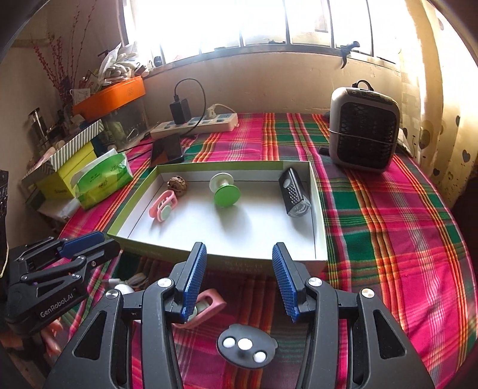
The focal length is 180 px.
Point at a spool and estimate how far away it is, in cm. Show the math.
Position in the image: (226, 192)
Edge pixels: (219, 173), (230, 206)
Apparent size = √((230 - 219)² + (206 - 173)²) = 35 px
True size ≈ 4.5 cm
Depth = focal length · true size / apparent size = 180 · 4.5 / 35 = 23.1 cm
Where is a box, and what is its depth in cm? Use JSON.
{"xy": [239, 235], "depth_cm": 20.5}
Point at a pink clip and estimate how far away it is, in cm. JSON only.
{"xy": [166, 201], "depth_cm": 23.8}
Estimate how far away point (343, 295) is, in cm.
6.9
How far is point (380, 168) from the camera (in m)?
0.229
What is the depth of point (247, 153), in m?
0.335
